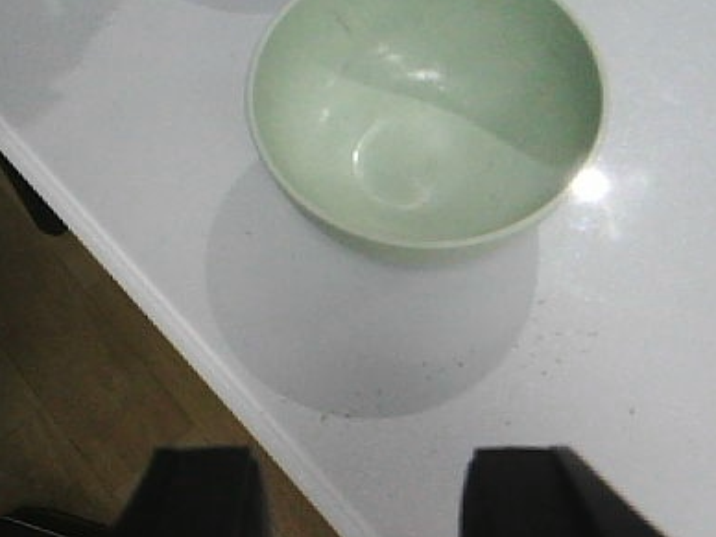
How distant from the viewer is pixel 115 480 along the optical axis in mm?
1111

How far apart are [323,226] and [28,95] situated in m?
0.17

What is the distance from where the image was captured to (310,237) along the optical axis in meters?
0.38

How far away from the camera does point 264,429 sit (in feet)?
1.14

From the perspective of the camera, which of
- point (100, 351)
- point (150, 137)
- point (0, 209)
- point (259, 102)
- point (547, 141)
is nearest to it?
point (259, 102)

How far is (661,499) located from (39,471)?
0.94m

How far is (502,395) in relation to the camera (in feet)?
1.15

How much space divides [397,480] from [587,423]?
0.08 m

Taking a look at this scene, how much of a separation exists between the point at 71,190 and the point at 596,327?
227mm

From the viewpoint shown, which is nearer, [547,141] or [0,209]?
[547,141]

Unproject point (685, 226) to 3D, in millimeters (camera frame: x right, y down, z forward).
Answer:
(136, -18, 381)

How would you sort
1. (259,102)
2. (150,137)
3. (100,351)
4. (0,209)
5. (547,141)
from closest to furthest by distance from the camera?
(259,102) → (547,141) → (150,137) → (100,351) → (0,209)

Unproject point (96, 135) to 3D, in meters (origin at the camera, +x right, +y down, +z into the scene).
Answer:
(-0.116, -0.059, 0.402)

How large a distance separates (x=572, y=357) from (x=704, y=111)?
13.3cm

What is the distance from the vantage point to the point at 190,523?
94 mm

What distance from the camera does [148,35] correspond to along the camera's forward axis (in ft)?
1.39

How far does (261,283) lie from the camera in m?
0.37

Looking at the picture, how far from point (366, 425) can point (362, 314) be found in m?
0.04

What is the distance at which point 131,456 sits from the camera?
112.3 centimetres

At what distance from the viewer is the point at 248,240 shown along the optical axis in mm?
379

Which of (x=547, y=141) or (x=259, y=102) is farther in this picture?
(x=547, y=141)

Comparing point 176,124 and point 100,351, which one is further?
point 100,351

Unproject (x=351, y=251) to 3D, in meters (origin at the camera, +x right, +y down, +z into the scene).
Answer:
(-0.003, -0.007, 0.377)
